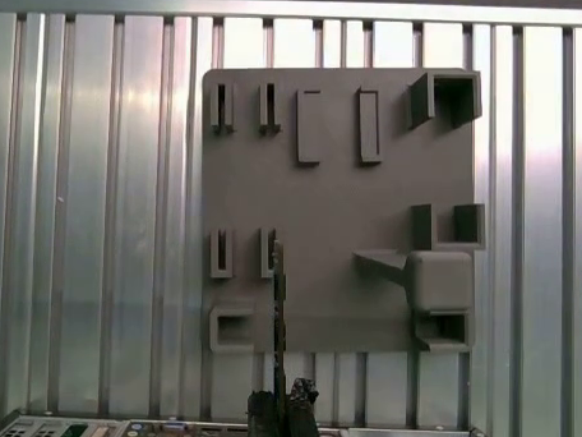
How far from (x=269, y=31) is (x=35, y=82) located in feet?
0.624

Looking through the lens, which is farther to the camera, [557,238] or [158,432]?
[557,238]

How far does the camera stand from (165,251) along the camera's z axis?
1.263 ft

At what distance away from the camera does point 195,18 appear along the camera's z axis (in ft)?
1.276

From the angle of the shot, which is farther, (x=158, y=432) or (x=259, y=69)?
(x=259, y=69)

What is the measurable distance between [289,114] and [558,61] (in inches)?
8.63

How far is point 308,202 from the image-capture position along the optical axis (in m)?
0.388

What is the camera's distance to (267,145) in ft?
1.266

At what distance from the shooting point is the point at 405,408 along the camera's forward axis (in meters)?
0.398

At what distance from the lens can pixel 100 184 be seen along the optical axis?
1.251 ft

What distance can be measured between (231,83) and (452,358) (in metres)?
0.268

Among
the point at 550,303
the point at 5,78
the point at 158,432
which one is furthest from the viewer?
the point at 550,303

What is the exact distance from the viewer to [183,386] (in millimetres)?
385

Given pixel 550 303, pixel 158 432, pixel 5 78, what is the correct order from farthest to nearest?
pixel 550 303 → pixel 5 78 → pixel 158 432

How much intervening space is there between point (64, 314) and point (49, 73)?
0.189m

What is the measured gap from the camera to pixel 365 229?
39.2cm

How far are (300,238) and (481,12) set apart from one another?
230 millimetres

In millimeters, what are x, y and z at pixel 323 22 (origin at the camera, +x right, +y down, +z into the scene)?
(25, -155, 398)

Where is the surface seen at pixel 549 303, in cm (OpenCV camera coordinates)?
(19.8, 6.5, 40.7)

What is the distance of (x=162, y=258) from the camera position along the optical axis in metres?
0.385

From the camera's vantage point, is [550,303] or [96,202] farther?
[550,303]

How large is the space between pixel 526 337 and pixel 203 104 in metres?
0.306

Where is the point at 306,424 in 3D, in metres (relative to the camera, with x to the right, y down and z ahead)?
(0.004, 0.053, 0.131)
